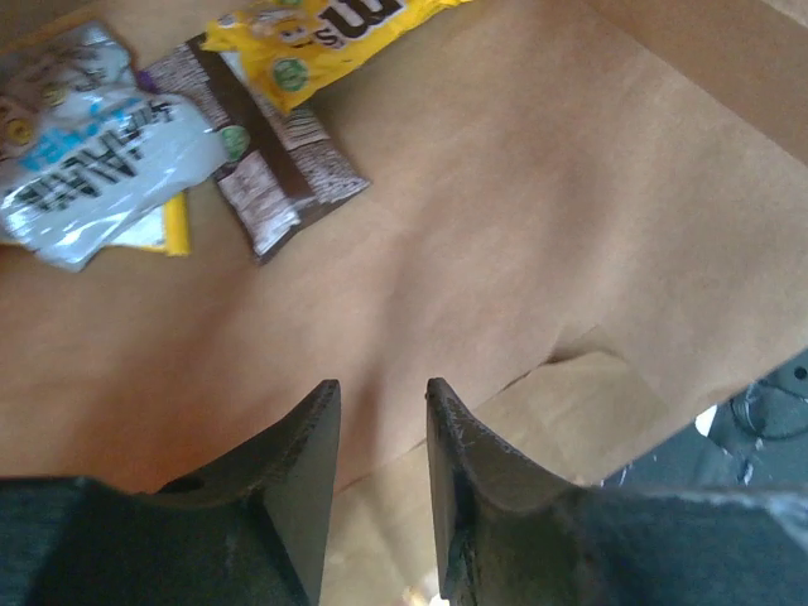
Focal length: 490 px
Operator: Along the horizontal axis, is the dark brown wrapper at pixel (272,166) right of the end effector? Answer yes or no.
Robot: no
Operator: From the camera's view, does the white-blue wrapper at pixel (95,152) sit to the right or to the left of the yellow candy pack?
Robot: left
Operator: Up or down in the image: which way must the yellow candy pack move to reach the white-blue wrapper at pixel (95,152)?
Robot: down
